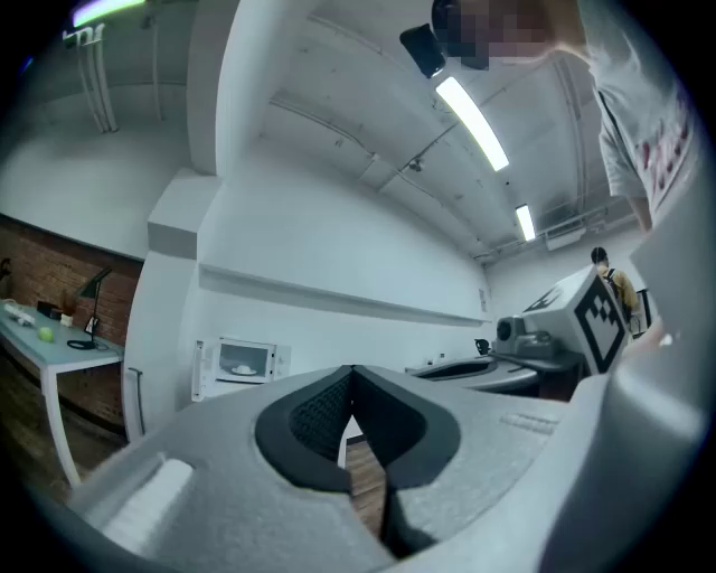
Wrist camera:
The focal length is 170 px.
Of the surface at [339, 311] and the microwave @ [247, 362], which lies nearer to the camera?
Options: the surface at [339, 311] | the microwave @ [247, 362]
the microwave @ [247, 362]
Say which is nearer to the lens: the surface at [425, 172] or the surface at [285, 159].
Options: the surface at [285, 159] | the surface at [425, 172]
the surface at [285, 159]
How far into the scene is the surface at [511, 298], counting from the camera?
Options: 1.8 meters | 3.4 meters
3.4 meters
